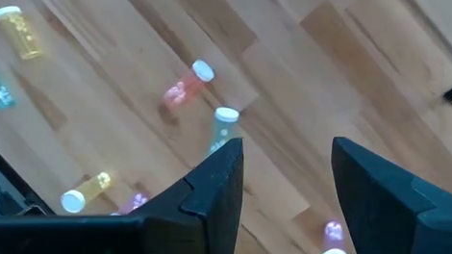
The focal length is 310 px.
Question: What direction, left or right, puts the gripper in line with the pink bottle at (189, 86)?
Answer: Left

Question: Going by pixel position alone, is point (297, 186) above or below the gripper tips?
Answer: Below

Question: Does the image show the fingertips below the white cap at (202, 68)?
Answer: Yes

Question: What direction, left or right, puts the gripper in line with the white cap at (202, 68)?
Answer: Left

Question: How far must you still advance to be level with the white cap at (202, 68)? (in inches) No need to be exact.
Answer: 10 in

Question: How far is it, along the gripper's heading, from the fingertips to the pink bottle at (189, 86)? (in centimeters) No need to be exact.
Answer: 26 cm

